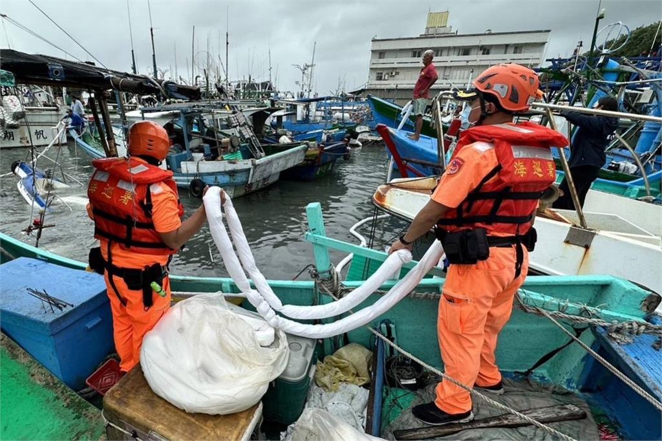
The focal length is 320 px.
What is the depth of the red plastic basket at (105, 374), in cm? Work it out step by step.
Opposite edges: (91, 389), (119, 362)
Physical size ≈ 31.0 cm
Apparent size = √((119 − 91)² + (389 − 362)²) = 39 px
Distance = focal length × physical size / apparent size = 320 × 31.0 / 39 = 254.4 cm
